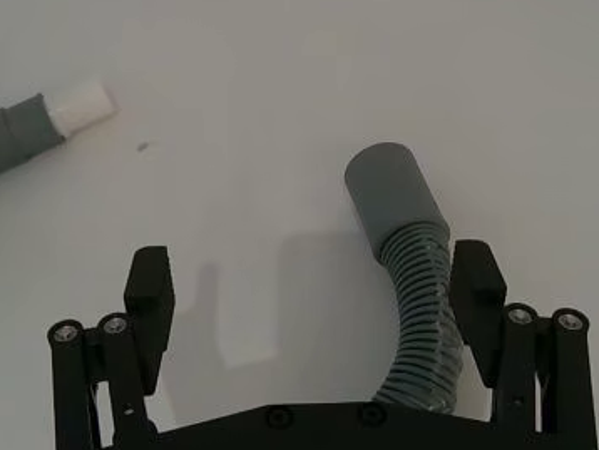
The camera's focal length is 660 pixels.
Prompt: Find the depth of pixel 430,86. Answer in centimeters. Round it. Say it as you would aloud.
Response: thirty centimetres

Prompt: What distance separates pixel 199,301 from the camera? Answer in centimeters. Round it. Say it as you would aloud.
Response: twenty-five centimetres

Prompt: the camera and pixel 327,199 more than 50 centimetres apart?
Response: no

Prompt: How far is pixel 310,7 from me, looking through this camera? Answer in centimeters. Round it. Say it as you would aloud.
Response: thirty-five centimetres

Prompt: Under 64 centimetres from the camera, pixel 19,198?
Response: yes

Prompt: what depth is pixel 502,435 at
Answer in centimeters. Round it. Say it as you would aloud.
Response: eleven centimetres

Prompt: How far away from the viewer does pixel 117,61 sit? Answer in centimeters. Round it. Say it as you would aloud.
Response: thirty-four centimetres

